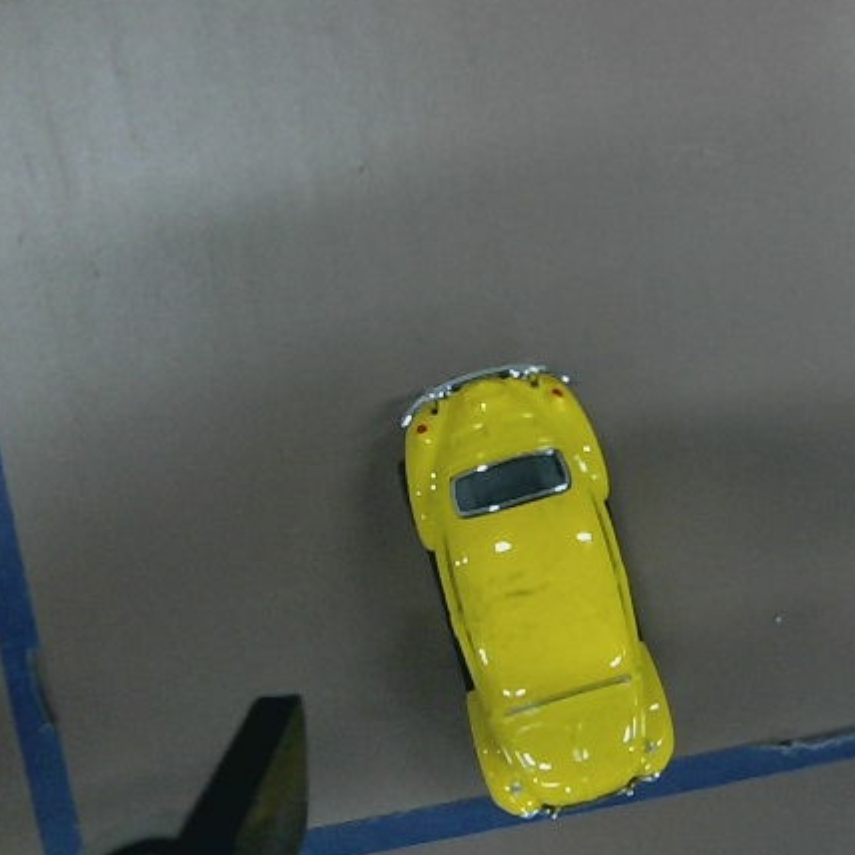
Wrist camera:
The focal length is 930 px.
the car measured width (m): 0.041
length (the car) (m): 0.100
